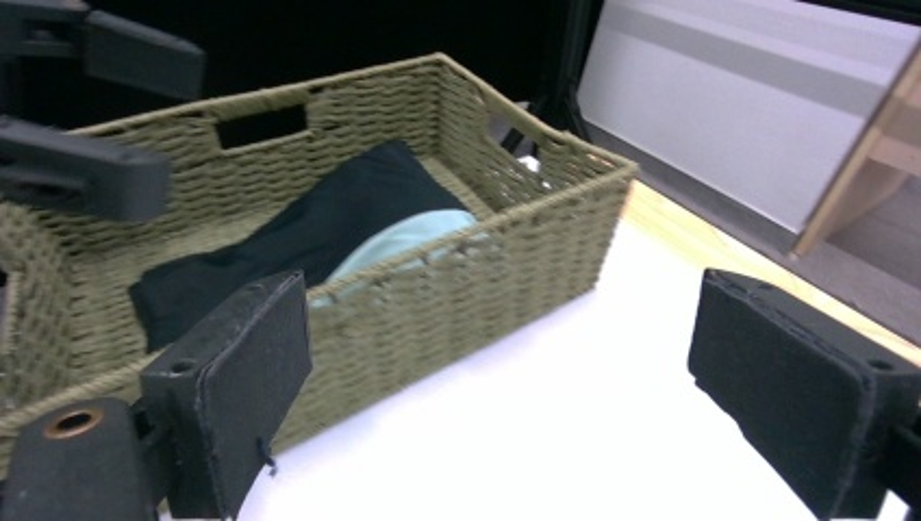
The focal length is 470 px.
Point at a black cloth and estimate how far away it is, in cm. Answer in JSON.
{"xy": [379, 189], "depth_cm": 36.6}
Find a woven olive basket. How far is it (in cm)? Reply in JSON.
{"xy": [407, 318], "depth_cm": 27.7}
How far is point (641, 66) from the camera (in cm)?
149.1
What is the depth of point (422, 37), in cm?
123.9
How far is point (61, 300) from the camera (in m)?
0.350
